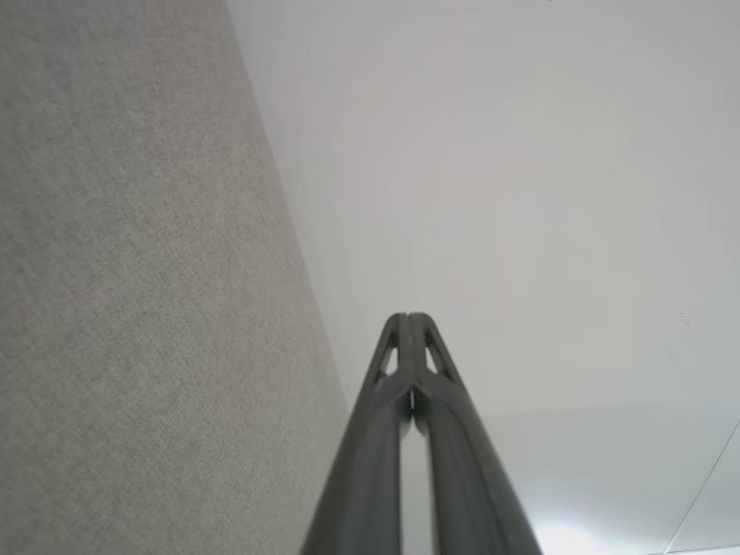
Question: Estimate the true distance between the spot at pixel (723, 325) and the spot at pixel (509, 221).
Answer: 375 mm

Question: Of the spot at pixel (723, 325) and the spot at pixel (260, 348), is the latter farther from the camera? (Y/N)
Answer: N

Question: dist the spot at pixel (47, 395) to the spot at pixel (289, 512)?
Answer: 244 mm

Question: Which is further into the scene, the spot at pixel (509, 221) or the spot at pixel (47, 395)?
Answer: the spot at pixel (509, 221)

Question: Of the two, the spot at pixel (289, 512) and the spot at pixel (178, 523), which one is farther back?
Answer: the spot at pixel (289, 512)

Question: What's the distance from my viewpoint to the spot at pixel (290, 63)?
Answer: 475 mm

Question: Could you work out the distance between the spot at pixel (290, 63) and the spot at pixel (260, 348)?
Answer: 362 mm

